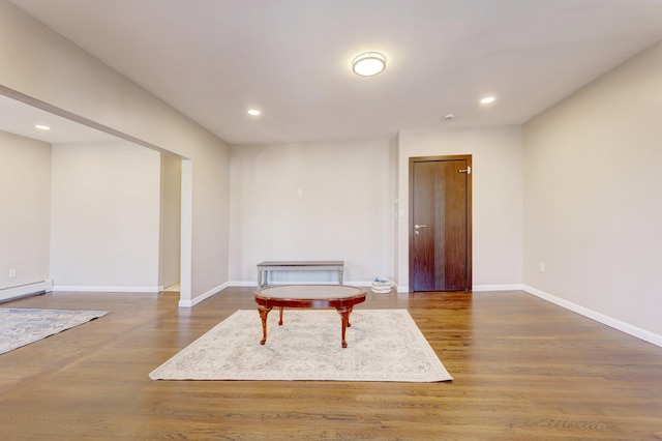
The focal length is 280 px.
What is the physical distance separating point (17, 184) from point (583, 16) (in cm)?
683

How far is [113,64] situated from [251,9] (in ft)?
4.87

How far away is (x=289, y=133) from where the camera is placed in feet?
14.2

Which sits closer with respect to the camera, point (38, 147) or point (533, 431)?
point (533, 431)

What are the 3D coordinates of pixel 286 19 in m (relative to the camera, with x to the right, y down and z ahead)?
(-0.31, -1.37, 1.91)

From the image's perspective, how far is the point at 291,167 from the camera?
16.0ft

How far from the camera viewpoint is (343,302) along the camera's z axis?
2.33 meters

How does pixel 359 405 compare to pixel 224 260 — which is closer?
pixel 359 405

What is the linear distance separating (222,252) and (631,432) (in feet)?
15.3

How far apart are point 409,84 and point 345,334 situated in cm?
251

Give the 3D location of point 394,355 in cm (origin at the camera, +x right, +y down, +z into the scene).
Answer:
(50, 106, 221)

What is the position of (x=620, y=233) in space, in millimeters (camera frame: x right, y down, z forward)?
(2736, 122, 2652)

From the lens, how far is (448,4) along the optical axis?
1.79m

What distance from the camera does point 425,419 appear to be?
151 centimetres

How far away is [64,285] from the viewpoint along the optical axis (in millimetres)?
4516

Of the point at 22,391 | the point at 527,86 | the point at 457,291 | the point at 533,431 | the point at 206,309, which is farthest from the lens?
the point at 457,291

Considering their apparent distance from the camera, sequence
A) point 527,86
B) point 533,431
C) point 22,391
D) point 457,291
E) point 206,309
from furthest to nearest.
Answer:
point 457,291 > point 206,309 > point 527,86 > point 22,391 > point 533,431

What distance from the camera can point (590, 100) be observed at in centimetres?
296

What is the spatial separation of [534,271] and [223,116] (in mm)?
4767

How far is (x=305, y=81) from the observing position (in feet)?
8.97

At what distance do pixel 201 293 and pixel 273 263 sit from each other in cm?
112

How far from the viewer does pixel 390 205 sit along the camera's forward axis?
15.5 ft

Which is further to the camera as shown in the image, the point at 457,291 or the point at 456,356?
the point at 457,291
